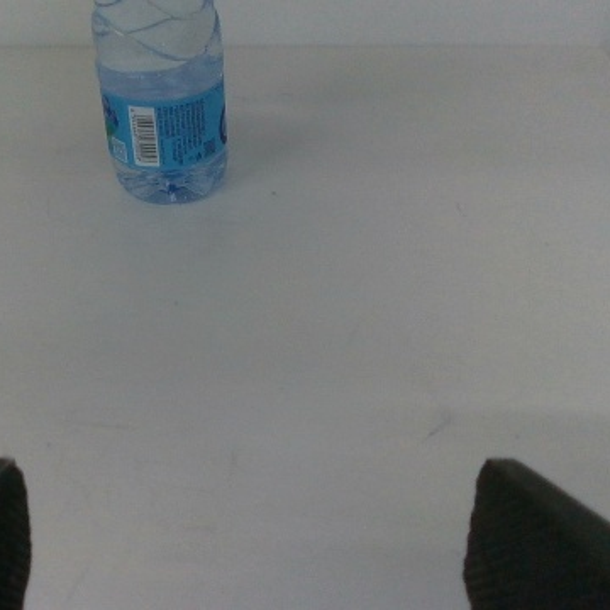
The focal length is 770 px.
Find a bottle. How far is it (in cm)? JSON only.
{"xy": [155, 34], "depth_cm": 36.7}
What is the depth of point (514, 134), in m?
0.460
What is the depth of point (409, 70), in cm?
54.1
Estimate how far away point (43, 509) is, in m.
0.269
